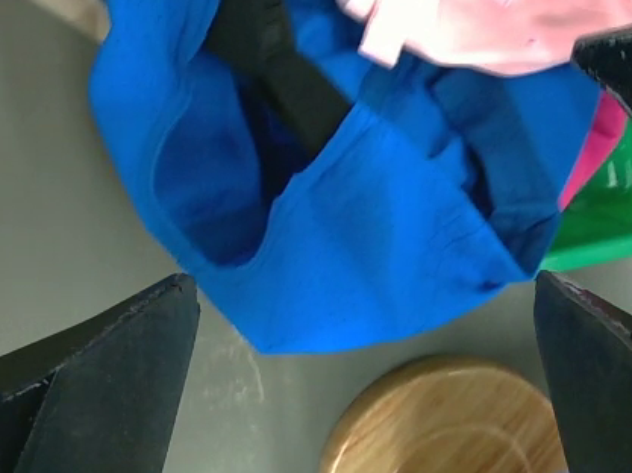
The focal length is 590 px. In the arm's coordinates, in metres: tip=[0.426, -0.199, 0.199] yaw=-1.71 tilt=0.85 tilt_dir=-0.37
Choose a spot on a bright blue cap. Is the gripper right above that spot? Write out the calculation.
Bright blue cap: at (352, 194)
Spot straight below the gripper: (329, 262)
Gap right in the image ≈ 0.007 m
Gap up in the image ≈ 0.022 m
Image right, in the arm's axes = (cos(yaw), sin(yaw)) = (cos(-1.71), sin(-1.71)) = (-0.139, -0.990)
Image up, in the arm's axes = (-sin(yaw), cos(yaw)) = (0.990, -0.139)
Move = gap right × image right + gap up × image up = 0.007 × (-0.139, -0.990) + 0.022 × (0.990, -0.139) = (0.021, -0.010) m
Goal = tip + move = (0.426, -0.199) + (0.021, -0.010) = (0.447, -0.209) m
Length of the move = √(0.021² + (-0.010)²) = 0.023 m
Lined up (within 0.02 m)? 0.023 ≥ 0.02, so no
